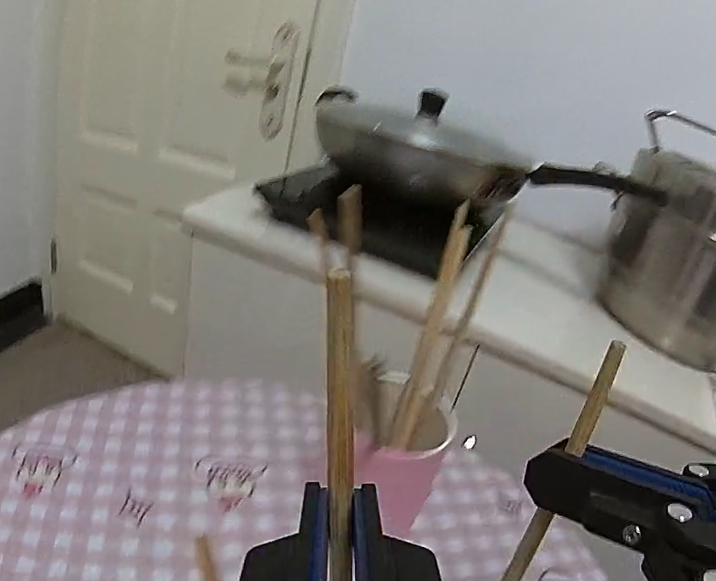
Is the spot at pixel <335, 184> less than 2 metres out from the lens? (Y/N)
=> Y
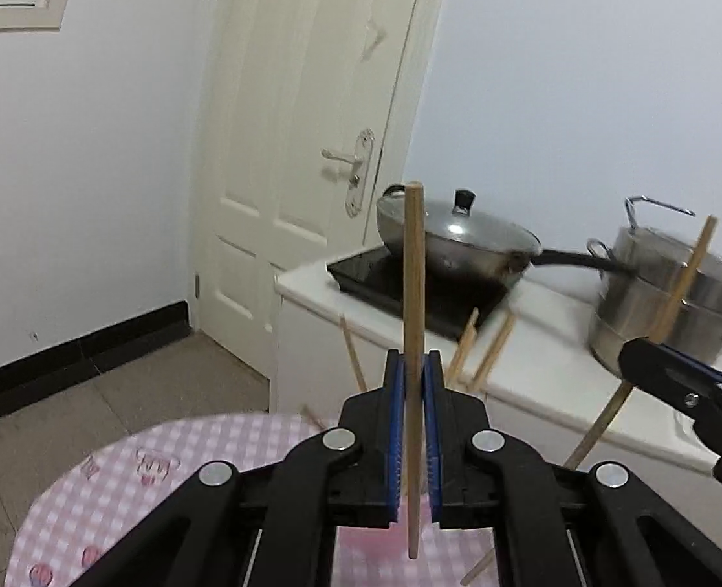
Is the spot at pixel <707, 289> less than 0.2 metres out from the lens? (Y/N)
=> N
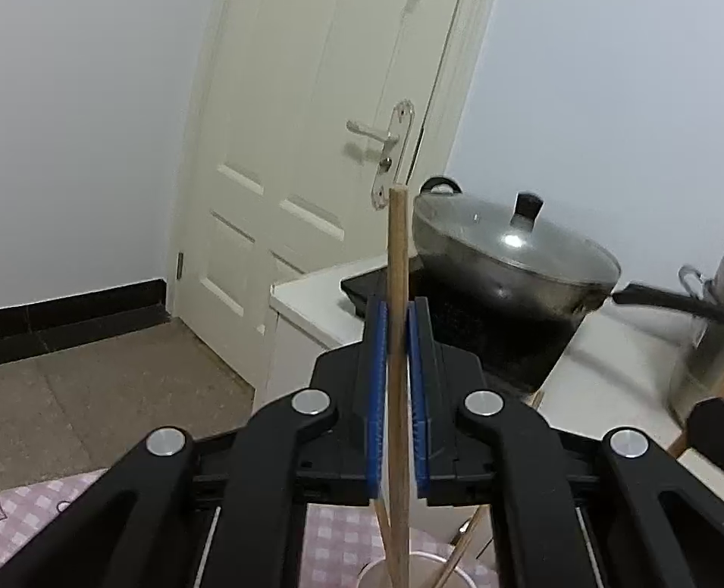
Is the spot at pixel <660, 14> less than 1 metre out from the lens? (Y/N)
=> Y
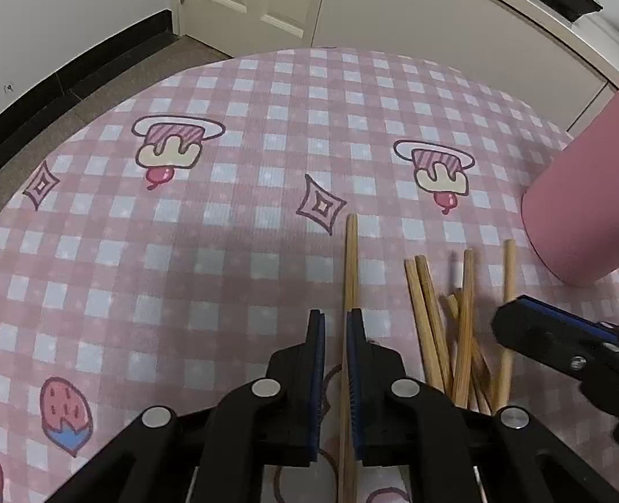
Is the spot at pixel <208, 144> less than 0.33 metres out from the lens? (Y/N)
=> Y
